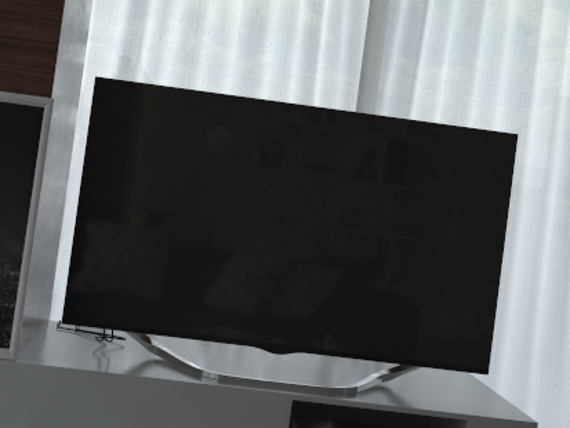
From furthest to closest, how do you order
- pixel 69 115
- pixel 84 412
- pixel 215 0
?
pixel 215 0, pixel 69 115, pixel 84 412

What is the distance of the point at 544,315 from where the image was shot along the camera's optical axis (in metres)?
4.95

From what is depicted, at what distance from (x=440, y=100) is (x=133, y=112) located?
1811 millimetres

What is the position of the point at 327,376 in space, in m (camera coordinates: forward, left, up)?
(3.70, -0.13, -0.48)

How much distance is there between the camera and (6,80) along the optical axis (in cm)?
327

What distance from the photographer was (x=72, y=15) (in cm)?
350

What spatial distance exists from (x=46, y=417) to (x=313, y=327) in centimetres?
79

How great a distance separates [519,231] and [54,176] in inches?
82.5

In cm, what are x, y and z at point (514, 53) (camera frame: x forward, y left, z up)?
(490, -93, 65)

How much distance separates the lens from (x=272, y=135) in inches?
137

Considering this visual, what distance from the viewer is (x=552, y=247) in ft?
16.2

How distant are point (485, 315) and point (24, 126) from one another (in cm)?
141

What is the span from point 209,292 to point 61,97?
0.71m

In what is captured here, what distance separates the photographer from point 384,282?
3.52m

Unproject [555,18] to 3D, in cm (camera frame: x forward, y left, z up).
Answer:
(490, -110, 79)

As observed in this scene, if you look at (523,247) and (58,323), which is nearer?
(58,323)

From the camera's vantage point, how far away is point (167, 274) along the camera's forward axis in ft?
11.4

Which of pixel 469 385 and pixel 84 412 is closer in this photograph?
pixel 84 412

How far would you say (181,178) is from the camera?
11.4 feet

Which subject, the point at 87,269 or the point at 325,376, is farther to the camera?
the point at 325,376

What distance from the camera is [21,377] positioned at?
325 cm

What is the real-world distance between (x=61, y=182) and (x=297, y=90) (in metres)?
1.31

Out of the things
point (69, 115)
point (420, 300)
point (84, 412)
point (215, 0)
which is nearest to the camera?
point (84, 412)
